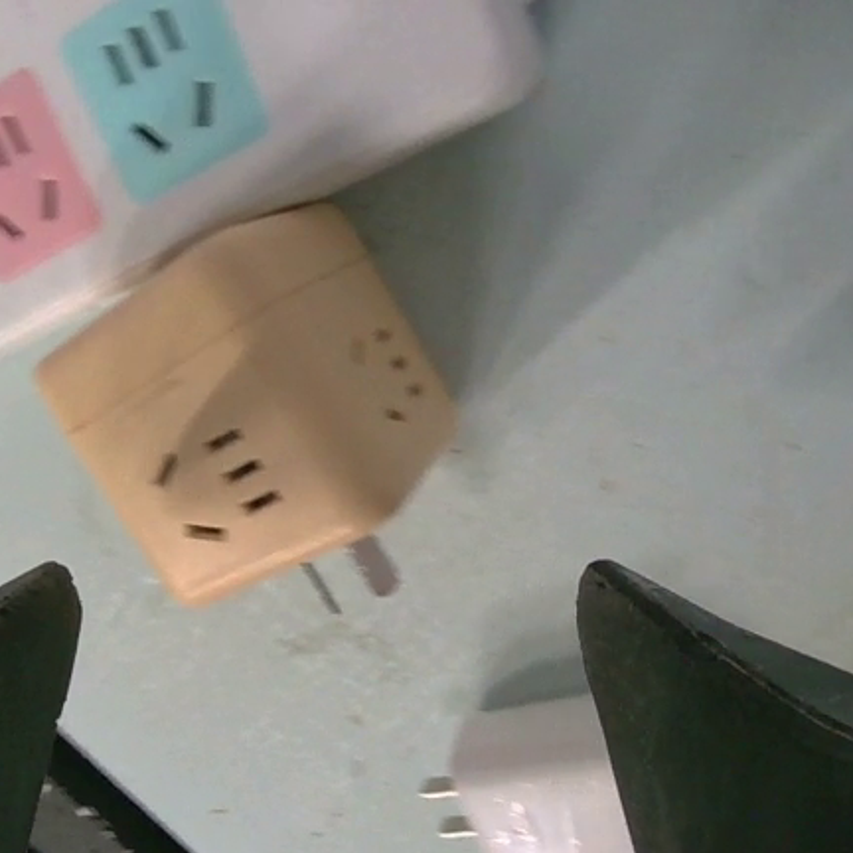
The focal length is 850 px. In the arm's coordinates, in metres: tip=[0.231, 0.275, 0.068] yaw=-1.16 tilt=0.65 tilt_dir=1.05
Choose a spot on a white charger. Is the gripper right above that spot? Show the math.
White charger: pixel (532, 780)
Where the gripper would land: (333, 566)
Offset right in the picture: about 0.033 m
Offset up in the picture: about -0.064 m
Picture right, in the arm's axes = (cos(yaw), sin(yaw)) = (cos(-1.16), sin(-1.16)) = (0.399, -0.917)
Picture up, in the arm's axes = (-sin(yaw), cos(yaw)) = (0.917, 0.399)
Move = offset right * picture right + offset up * picture up = 0.033 * (0.399, -0.917) + (-0.064) * (0.917, 0.399) = (-0.046, -0.056) m
New position = tip + move = (0.231, 0.275) + (-0.046, -0.056) = (0.185, 0.219) m
Distance to move = sqrt((-0.046)^2 + (-0.056)^2) = 0.072 m
Lined up (within 0.02 m)? 0.072 >= 0.02, so no
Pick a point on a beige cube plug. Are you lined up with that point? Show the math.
Beige cube plug: pixel (247, 395)
Where the gripper would land: (333, 566)
Offset right in the picture: about -0.015 m
Offset up in the picture: about 0.031 m
Picture right, in the arm's axes = (cos(yaw), sin(yaw)) = (cos(-1.16), sin(-1.16)) = (0.399, -0.917)
Picture up, in the arm's axes = (-sin(yaw), cos(yaw)) = (0.917, 0.399)
Move = offset right * picture right + offset up * picture up = -0.015 * (0.399, -0.917) + 0.031 * (0.917, 0.399) = (0.022, 0.026) m
New position = tip + move = (0.231, 0.275) + (0.022, 0.026) = (0.253, 0.301) m
Distance to move = sqrt(0.022^2 + 0.026^2) = 0.034 m
Lined up (within 0.02 m)? 0.034 >= 0.02, so no
